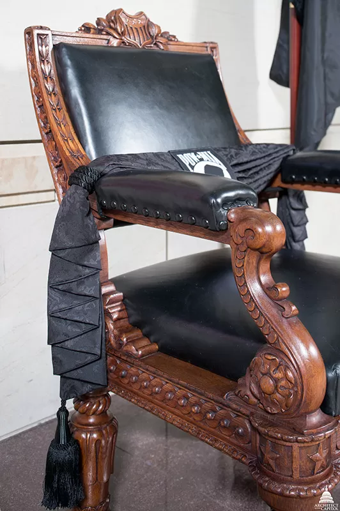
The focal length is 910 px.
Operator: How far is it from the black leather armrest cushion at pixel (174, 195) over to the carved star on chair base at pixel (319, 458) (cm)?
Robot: 54.4 cm
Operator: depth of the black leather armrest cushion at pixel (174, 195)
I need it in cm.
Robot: 168.2 cm
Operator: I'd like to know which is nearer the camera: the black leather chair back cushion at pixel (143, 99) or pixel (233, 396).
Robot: pixel (233, 396)
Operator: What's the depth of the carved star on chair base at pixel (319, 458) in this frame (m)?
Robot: 1.641 m
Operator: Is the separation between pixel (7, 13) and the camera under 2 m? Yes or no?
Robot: no
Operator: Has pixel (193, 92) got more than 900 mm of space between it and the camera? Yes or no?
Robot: yes
